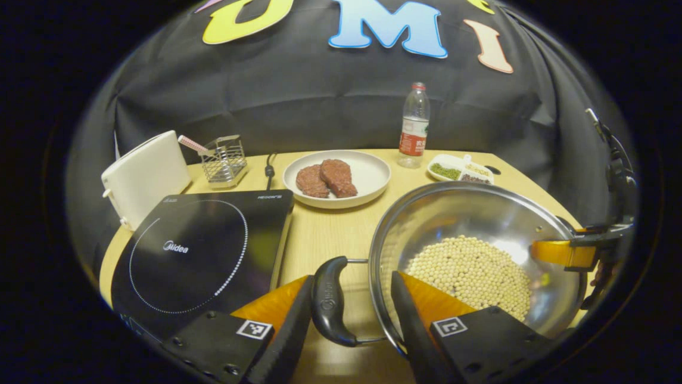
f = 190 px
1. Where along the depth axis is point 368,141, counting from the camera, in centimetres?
about 53cm
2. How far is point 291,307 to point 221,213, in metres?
about 0.19m
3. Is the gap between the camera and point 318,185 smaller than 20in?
yes
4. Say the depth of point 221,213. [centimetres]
about 22cm
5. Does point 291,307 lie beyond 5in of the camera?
no
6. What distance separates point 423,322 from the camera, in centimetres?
about 7cm
